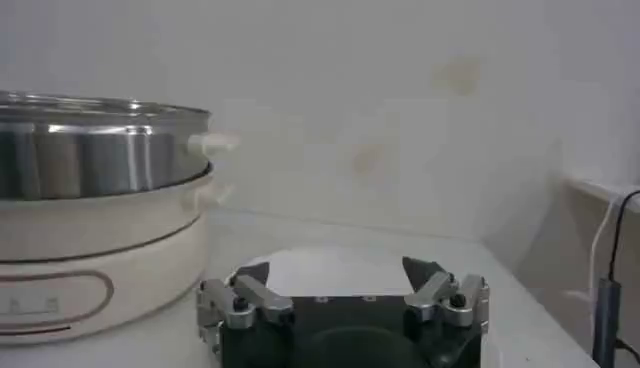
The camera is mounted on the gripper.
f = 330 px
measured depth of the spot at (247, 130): 65.8 centimeters
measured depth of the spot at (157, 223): 33.7 centimeters
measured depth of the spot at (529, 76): 58.4 centimeters
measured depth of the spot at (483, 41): 57.7 centimeters
